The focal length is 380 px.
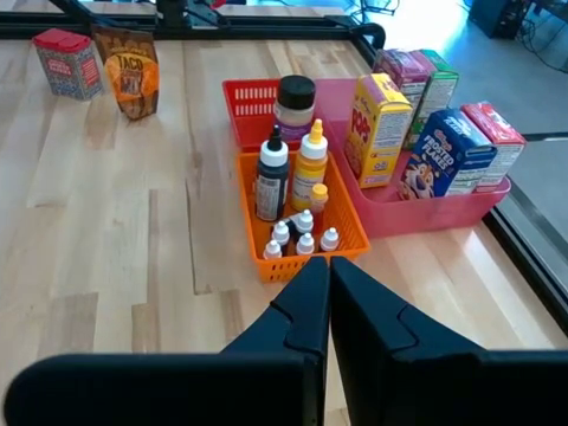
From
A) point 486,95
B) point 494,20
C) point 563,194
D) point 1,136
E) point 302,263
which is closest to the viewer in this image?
point 302,263

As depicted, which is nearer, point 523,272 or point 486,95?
point 523,272

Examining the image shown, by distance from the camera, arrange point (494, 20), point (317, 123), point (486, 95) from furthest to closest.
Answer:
1. point (494, 20)
2. point (486, 95)
3. point (317, 123)

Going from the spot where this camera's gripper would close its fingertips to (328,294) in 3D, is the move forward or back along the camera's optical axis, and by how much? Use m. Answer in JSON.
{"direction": "back", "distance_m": 0.027}

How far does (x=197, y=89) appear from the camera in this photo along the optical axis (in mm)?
626

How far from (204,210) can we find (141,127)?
0.18 metres

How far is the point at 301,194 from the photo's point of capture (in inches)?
16.84

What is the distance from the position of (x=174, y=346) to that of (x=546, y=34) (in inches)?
153.82

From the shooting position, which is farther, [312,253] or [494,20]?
[494,20]

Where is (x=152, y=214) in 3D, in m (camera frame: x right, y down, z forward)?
(-0.150, 0.002, 0.444)

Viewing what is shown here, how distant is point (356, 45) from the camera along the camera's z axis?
2.589 feet

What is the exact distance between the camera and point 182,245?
0.42 meters

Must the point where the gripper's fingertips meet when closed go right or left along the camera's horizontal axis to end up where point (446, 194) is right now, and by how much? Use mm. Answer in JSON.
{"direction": "right", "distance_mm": 161}

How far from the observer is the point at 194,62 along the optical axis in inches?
26.88

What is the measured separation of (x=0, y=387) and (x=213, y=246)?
0.695 feet

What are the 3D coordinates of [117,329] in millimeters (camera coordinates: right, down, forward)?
(-150, 105, 352)

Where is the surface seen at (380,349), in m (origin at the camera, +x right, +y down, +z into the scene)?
(0.016, 0.023, 0.065)

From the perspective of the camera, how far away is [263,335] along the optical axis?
0.06m

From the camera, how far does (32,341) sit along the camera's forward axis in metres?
0.34

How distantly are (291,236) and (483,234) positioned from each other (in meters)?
0.24

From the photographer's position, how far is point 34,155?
492mm

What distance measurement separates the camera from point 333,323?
9.6 cm

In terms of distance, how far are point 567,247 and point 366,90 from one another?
167.4 centimetres

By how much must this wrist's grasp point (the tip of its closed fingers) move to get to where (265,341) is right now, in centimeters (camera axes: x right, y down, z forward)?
(-1.8, 0.2, -4.7)

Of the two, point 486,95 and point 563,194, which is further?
point 486,95

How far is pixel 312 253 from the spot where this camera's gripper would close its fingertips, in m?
0.28

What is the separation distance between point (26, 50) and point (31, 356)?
56.2 centimetres
